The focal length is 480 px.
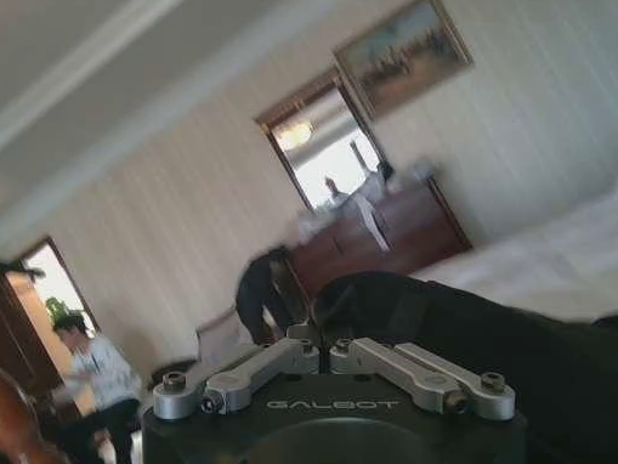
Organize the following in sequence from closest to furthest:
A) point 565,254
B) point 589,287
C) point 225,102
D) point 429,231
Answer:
1. point 589,287
2. point 565,254
3. point 429,231
4. point 225,102

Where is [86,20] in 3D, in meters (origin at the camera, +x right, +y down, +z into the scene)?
(-1.288, -1.229, 2.671)

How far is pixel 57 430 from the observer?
331.0 centimetres

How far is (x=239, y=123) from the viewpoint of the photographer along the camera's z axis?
3.816 m

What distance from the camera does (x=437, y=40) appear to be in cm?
335.0

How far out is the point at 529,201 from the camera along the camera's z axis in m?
3.374

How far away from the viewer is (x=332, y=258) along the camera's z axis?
330.2cm

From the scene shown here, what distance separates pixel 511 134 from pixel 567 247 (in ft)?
7.732

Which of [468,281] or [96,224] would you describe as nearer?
[468,281]

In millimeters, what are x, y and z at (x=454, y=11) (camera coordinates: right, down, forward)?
(1014, -1539, 3303)

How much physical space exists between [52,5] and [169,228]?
81.82 inches

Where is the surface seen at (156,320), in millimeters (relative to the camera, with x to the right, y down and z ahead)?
(-1395, 803, 4292)

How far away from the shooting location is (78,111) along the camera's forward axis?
3.350 metres

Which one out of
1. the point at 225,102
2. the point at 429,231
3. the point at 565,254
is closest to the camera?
the point at 565,254

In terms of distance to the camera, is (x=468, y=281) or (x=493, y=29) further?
(x=493, y=29)

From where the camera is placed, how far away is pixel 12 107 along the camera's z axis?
305.9 centimetres

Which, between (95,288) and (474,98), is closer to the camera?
(474,98)

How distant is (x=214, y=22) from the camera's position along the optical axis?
127.19 inches

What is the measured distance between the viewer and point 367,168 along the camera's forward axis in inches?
140.92

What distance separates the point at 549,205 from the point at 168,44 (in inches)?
112.57

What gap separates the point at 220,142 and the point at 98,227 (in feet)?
4.767

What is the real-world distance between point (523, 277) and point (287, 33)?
9.919 ft

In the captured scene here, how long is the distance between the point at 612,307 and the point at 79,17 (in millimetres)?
2885
